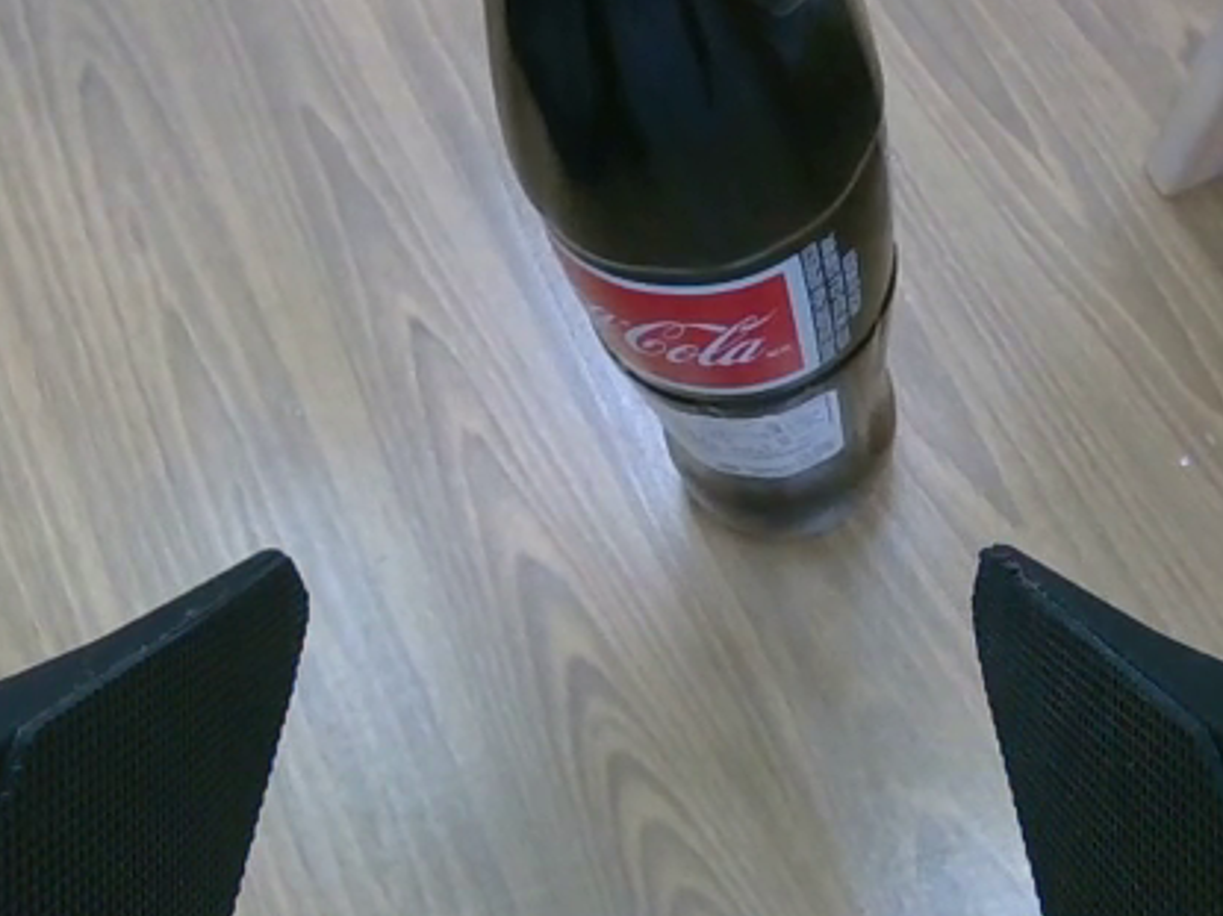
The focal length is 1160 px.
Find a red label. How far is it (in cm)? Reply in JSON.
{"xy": [738, 337], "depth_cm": 20.1}
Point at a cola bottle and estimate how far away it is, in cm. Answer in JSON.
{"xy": [691, 125], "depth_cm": 15.8}
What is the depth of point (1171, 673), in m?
0.099
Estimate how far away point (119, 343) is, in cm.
39.2
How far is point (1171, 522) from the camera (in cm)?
33.9
